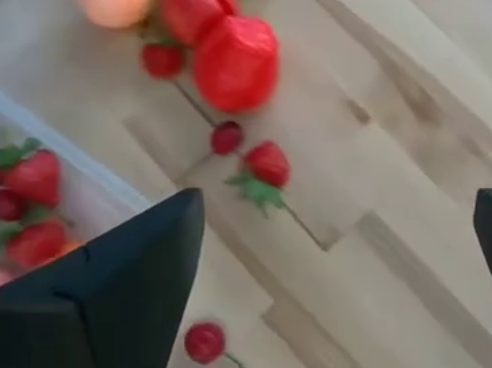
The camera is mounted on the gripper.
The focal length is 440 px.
Suppose a tracker confused the two and placed the strawberry at x=31, y=180 at the red cherry at x=203, y=336's location. In the image, is its error toward the right or left?
Right
Seen from the camera, does reaching the red cherry at x=203, y=336 from its left put the hand between the strawberry at x=31, y=180 and the red cherry at x=203, y=336?
Yes
